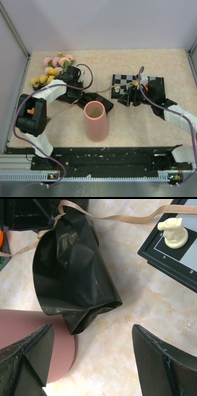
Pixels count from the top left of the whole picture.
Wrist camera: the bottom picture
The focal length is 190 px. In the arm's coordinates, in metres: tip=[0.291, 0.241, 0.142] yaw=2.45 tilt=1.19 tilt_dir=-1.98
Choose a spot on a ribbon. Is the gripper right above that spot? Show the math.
Ribbon: at (120, 217)
Where the gripper would land: (146, 336)
Offset right in the picture ≈ -0.028 m
Offset up in the picture ≈ 0.194 m
Picture right, in the arm's axes = (cos(yaw), sin(yaw)) = (cos(2.45), sin(2.45)) = (-0.770, 0.638)
Picture up, in the arm's axes = (-sin(yaw), cos(yaw)) = (-0.638, -0.770)
Move = offset right · picture right + offset up · picture up = -0.028 · (-0.770, 0.638) + 0.194 · (-0.638, -0.770) = (-0.102, -0.167) m
Target = tip + move = (0.291, 0.241) + (-0.102, -0.167) = (0.189, 0.074) m
Length of the move = √((-0.102)² + (-0.167)²) = 0.196 m
Lined up (within 0.02 m)? 0.196 ≥ 0.02, so no
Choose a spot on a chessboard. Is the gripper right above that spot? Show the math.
Chessboard: at (193, 281)
Where the gripper would land: (146, 336)
Offset right in the picture ≈ 0.069 m
Offset up in the picture ≈ 0.053 m
Picture right, in the arm's axes = (cos(yaw), sin(yaw)) = (cos(2.45), sin(2.45)) = (-0.770, 0.638)
Picture up, in the arm's axes = (-sin(yaw), cos(yaw)) = (-0.638, -0.770)
Move = offset right · picture right + offset up · picture up = 0.069 · (-0.770, 0.638) + 0.053 · (-0.638, -0.770) = (-0.087, 0.003) m
Target = tip + move = (0.291, 0.241) + (-0.087, 0.003) = (0.204, 0.244) m
Length of the move = √((-0.087)² + 0.003²) = 0.087 m
Lined up (within 0.02 m)? 0.087 ≥ 0.02, so no
